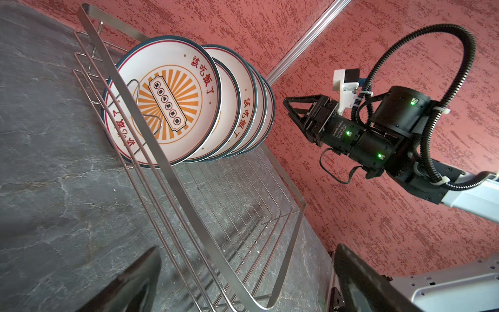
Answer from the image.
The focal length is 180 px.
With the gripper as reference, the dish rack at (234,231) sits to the left.
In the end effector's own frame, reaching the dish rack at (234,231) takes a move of 2.2 cm to the left, 19.5 cm down and 18.7 cm forward.
